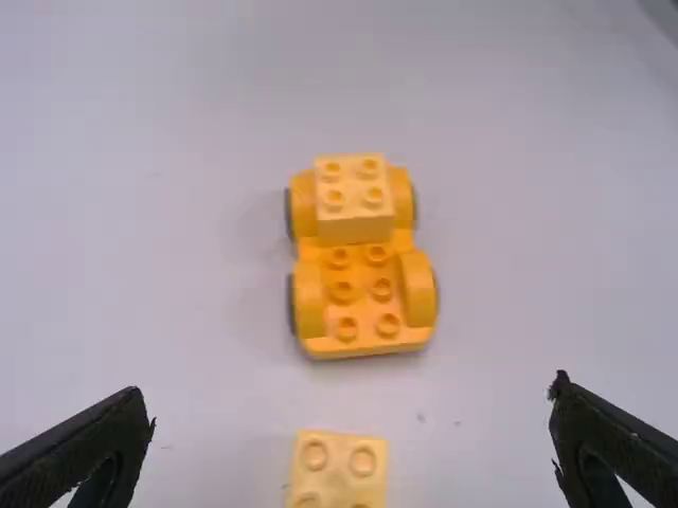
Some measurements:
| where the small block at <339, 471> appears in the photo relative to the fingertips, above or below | Below |
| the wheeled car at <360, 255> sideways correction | Right 0.5 cm |
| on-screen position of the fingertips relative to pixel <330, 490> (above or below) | Above |
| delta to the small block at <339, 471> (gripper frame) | Left 0.3 cm, down 4.7 cm and forward 1.8 cm |
